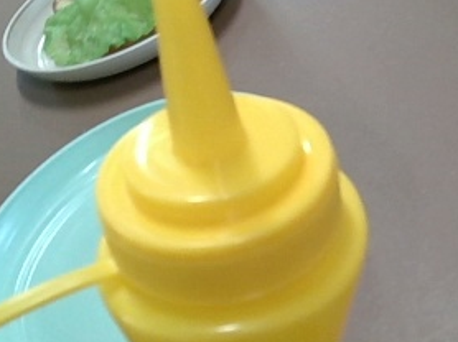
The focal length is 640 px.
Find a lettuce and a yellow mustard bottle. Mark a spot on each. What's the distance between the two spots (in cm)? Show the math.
Lettuce: pixel (109, 13), depth ≈ 46.4 cm
Yellow mustard bottle: pixel (233, 217), depth ≈ 7.6 cm
Gap in the image plane ≈ 18.9 cm
Depth gap = 46.4 - 7.6 = 38.8 cm
Distance = √(gap in the image plane² + depth gap²) = √(18.9² + 38.8²) = 43.2 cm
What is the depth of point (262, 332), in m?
0.082
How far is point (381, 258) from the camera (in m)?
0.294
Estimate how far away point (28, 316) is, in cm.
32.1
